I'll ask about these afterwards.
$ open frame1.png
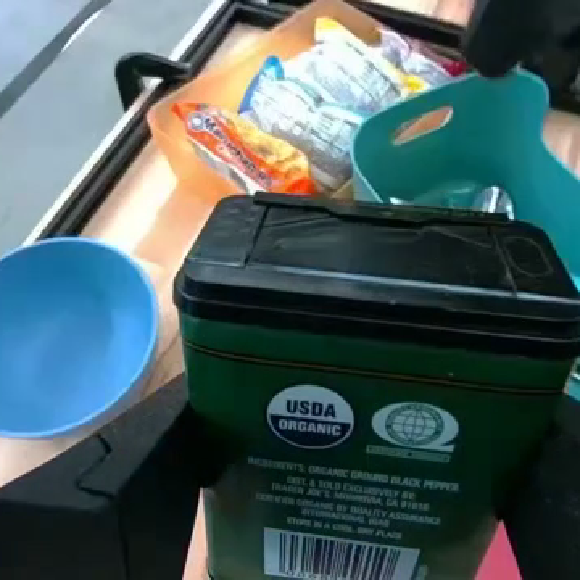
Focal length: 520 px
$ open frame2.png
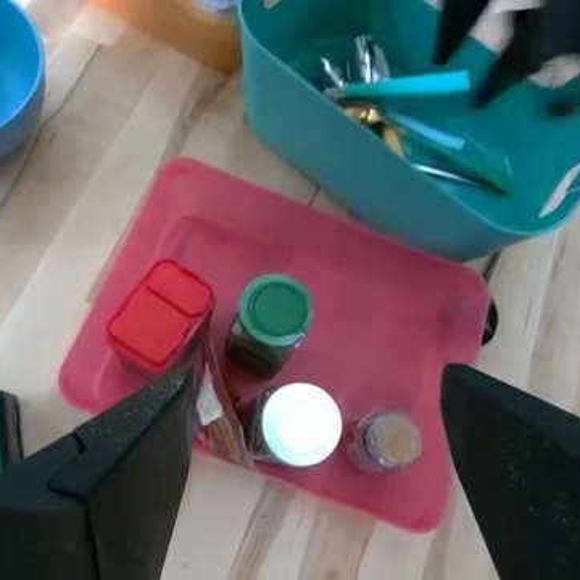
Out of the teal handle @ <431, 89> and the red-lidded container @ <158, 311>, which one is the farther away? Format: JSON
{"value": "teal handle"}
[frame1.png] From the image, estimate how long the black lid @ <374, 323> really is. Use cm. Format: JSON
{"value_cm": 5.2}
